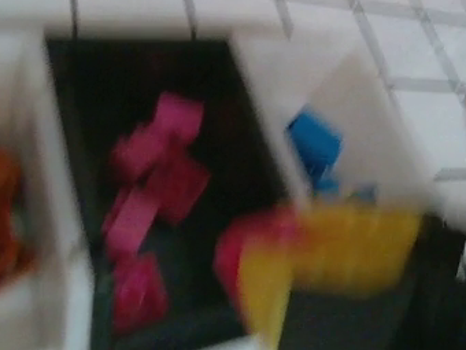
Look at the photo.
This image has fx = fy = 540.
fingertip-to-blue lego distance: 0.313 m
